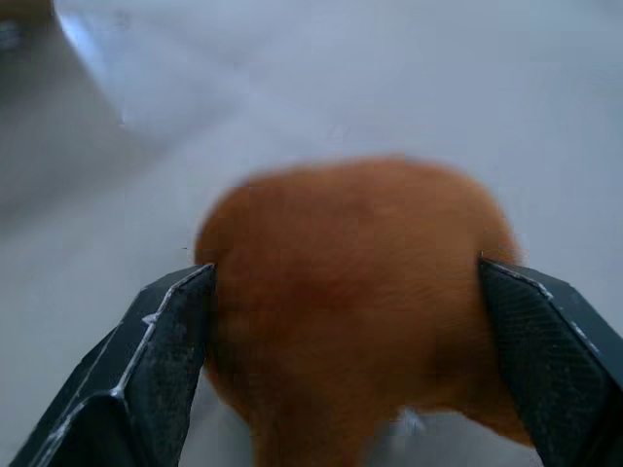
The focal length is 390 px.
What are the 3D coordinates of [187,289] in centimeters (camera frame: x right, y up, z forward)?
(-2.5, -1.2, 8.1)

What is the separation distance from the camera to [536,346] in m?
0.072

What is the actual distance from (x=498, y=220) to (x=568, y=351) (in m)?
0.047

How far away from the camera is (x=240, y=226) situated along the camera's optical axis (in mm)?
96

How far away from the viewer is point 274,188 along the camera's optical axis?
98 millimetres

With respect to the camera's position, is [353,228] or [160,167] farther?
[160,167]

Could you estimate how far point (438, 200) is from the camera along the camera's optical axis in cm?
9.8

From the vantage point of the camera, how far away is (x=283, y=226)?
9.1 cm

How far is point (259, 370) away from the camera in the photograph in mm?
82

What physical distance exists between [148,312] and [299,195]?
0.044 m

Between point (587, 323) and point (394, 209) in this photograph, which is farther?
point (394, 209)

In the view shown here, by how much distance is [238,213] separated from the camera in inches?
3.85

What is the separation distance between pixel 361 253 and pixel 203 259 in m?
0.042

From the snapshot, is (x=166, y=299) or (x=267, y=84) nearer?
(x=166, y=299)

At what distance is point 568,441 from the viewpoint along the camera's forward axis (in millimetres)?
64

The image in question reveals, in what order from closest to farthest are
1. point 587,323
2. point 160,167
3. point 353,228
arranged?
1. point 587,323
2. point 353,228
3. point 160,167

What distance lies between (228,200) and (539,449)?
0.086m

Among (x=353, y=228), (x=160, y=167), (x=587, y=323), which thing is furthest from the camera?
(x=160, y=167)

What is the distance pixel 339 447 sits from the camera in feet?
0.246

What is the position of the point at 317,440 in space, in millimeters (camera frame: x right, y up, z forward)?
(2, -41, 75)

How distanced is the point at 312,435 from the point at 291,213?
0.048 meters

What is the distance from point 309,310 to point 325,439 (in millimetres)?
25

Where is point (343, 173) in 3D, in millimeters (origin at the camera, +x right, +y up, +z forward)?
(10, 15, 99)
